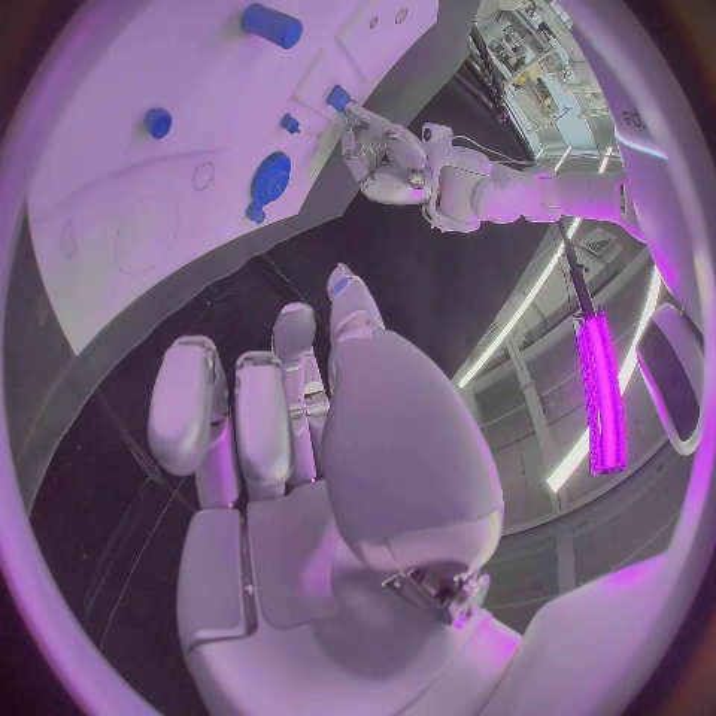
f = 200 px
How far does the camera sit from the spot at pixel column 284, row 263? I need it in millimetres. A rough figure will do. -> Approximately 798 mm.
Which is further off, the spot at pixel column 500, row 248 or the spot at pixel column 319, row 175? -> The spot at pixel column 500, row 248.
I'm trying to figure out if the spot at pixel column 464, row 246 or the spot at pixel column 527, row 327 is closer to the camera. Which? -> The spot at pixel column 464, row 246 is closer to the camera.
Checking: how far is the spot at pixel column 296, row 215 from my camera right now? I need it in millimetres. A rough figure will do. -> Depth: 374 mm.
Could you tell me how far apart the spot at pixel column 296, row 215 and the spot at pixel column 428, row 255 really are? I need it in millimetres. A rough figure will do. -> The distance is about 927 mm.
